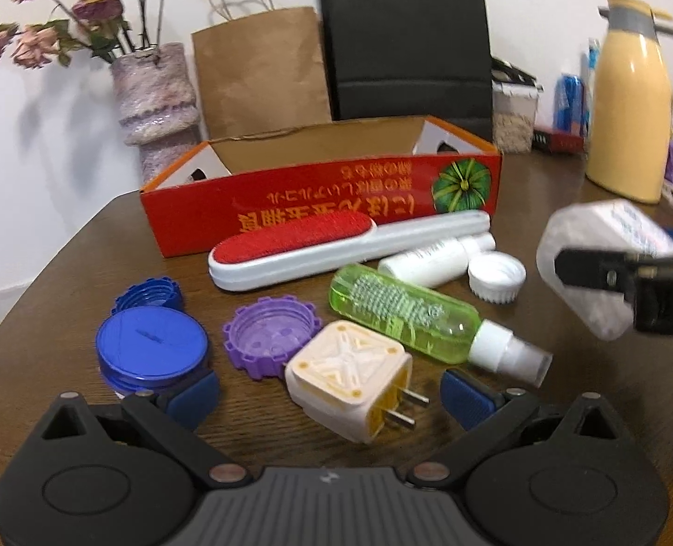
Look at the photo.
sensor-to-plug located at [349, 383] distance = 0.134m
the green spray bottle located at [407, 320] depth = 0.175m
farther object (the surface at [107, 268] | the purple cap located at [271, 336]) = The surface at [107, 268]
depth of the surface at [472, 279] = 0.221m
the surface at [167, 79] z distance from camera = 0.410m
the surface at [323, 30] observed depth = 0.464m
